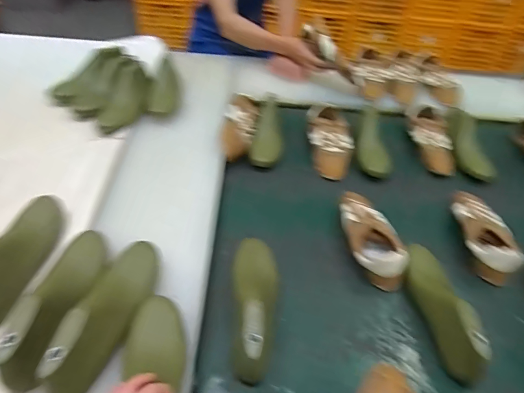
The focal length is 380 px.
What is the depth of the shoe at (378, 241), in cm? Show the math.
Edge pixels: (341, 195), (400, 284)
Actual size across the view: about 21.9 cm
Size in pixels = sqrt((400 - 341)^2 + (284 - 195)^2) = 107 px
Distance = focal length * actual size / size in pixels = 380 * 21.9 / 107 = 77.8 cm
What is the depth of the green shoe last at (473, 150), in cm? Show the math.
Edge pixels: (454, 108), (485, 182)
Actual size across the view: about 21.7 cm
Size in pixels = sqrt((485 - 454)^2 + (182 - 108)^2) = 80 px
Distance = focal length * actual size / size in pixels = 380 * 21.7 / 80 = 103.1 cm
